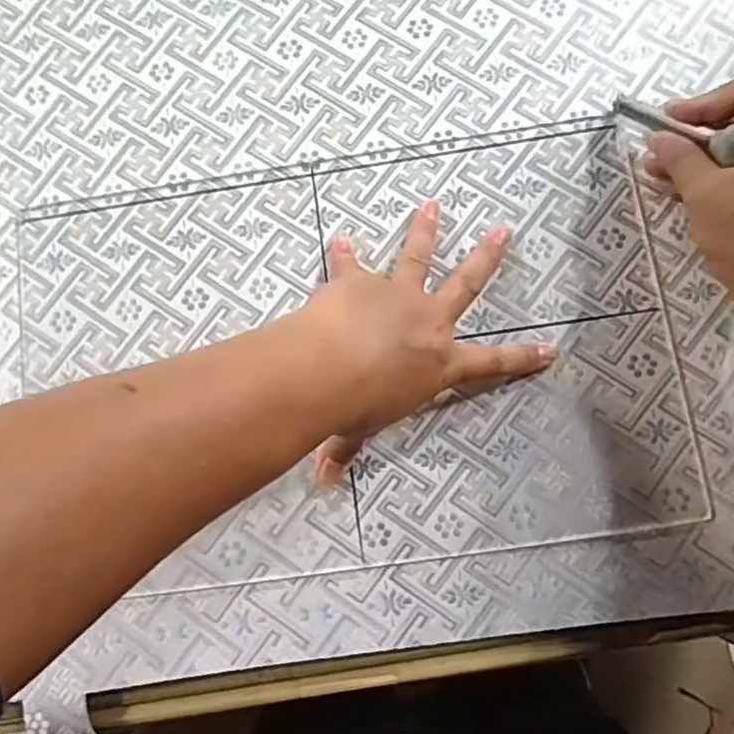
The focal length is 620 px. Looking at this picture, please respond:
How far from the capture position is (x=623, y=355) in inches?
15.34

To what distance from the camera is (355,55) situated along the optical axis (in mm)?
425

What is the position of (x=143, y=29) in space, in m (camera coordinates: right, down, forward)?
(-0.161, -0.244, 0.442)

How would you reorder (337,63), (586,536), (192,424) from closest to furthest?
(192,424), (586,536), (337,63)

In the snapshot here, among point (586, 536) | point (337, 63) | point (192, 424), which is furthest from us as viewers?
point (337, 63)

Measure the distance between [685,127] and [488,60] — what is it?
0.14 metres

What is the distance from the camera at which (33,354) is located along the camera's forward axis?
16.65 inches

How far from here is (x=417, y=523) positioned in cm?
39.1

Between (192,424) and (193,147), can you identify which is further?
(193,147)

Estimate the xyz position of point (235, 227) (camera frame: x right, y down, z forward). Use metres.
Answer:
(-0.089, -0.095, 0.420)

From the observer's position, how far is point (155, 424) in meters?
0.21

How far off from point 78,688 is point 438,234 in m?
0.37

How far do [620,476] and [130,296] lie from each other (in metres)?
0.34

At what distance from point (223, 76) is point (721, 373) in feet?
1.27

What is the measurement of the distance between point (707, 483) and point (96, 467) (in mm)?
346

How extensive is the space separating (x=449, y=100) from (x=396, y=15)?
74 mm

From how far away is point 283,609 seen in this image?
392 mm

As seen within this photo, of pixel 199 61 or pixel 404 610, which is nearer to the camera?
pixel 404 610

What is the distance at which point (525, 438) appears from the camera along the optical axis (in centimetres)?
39.2

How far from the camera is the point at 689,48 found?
40.7cm

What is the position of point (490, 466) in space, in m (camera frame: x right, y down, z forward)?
(0.078, 0.062, 0.391)

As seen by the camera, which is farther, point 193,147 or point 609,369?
point 193,147

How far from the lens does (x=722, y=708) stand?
1205 millimetres
